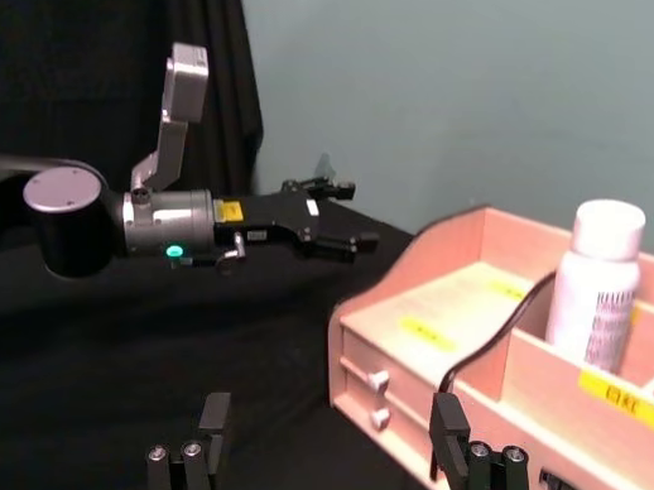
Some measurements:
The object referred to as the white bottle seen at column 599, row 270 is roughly 98 mm long.
